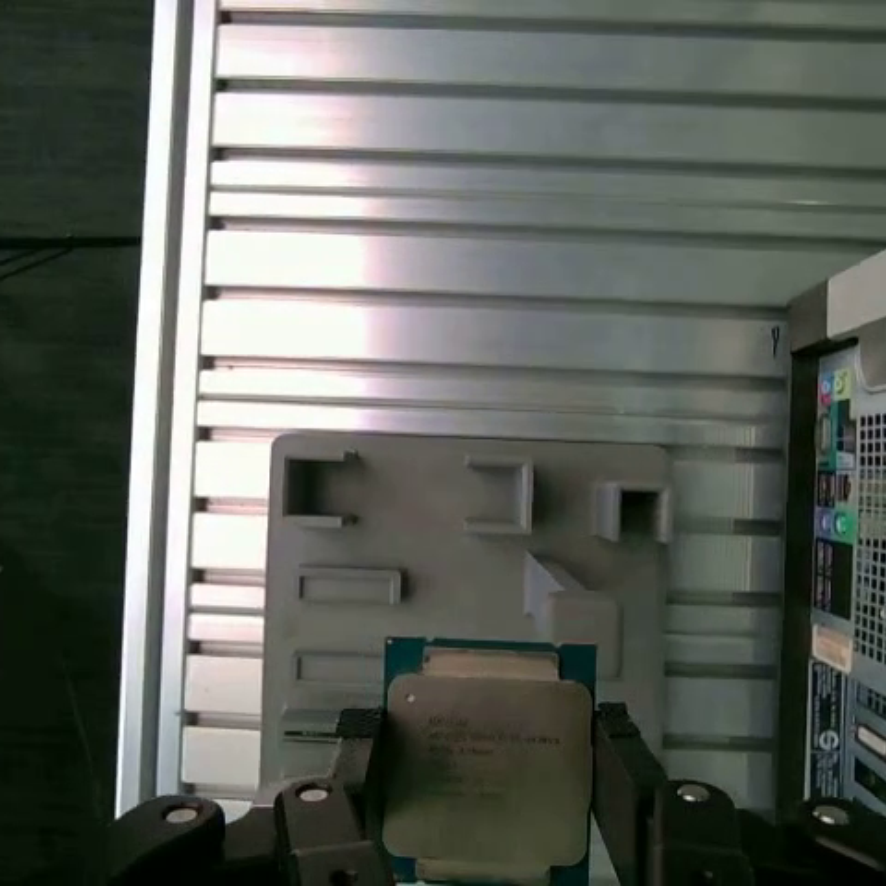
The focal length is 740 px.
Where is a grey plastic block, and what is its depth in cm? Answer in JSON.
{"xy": [453, 512], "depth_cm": 40.0}
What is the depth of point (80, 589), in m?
1.25
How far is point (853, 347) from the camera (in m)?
0.35
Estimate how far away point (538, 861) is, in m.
0.15
